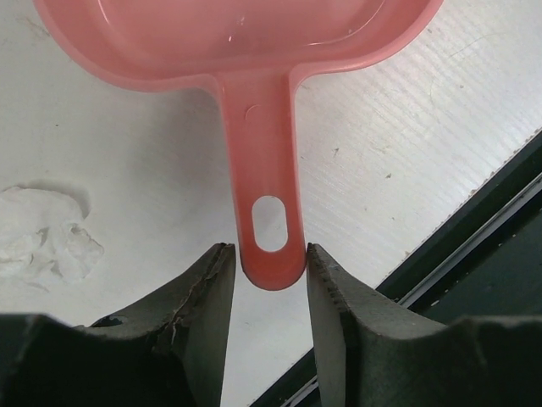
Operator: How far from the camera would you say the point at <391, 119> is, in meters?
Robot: 0.16 meters.
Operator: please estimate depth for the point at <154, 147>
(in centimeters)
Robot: 17 centimeters.
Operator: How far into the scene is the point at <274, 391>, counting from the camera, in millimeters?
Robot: 246 millimeters.
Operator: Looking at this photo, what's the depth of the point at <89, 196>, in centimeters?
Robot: 18 centimeters.
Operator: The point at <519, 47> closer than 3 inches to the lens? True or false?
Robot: False.
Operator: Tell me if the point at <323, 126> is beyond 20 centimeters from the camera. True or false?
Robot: False.
